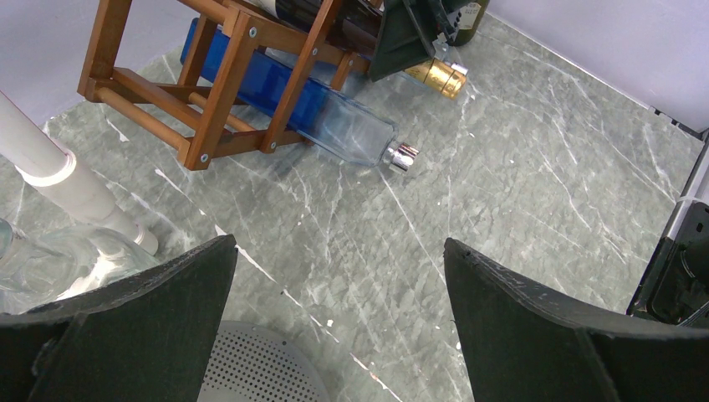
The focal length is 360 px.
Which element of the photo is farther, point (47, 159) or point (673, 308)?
point (673, 308)

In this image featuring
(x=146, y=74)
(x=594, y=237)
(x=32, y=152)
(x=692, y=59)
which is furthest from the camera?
(x=692, y=59)

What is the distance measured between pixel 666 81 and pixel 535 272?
44.0 cm

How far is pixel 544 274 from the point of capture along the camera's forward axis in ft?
1.437

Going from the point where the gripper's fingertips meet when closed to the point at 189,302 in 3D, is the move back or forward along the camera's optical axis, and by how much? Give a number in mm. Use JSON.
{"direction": "back", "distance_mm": 41}

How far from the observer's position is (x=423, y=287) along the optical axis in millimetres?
417

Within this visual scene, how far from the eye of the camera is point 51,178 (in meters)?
0.246

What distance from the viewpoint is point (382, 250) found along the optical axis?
433 millimetres

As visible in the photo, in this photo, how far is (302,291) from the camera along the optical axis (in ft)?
1.323

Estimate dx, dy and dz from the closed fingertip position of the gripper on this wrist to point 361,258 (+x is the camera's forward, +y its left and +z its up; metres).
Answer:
(0.277, -0.015, -0.047)

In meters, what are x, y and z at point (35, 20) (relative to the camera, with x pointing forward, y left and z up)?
(0.403, 0.358, 0.205)

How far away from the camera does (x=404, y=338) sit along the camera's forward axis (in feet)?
1.281

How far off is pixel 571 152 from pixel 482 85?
16.9cm

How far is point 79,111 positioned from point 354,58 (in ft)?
1.235

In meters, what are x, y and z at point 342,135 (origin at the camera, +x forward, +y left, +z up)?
(0.399, 0.012, 0.075)

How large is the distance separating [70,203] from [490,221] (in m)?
0.435

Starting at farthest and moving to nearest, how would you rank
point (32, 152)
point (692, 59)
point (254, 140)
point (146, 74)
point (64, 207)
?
point (692, 59) > point (146, 74) > point (254, 140) > point (64, 207) > point (32, 152)

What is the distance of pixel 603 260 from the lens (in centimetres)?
45.4

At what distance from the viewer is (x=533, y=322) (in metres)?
0.075

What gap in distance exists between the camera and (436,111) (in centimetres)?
53.8

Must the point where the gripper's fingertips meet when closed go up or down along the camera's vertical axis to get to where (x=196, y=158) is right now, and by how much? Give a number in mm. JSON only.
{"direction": "up", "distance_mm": 52}

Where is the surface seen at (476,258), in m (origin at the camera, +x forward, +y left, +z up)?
(0.116, -0.039, -0.018)

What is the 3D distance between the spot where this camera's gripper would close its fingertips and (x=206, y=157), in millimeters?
190

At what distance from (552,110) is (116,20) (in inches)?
22.57

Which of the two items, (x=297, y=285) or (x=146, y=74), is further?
(x=146, y=74)

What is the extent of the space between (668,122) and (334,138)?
0.558 meters

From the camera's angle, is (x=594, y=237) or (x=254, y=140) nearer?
(x=254, y=140)
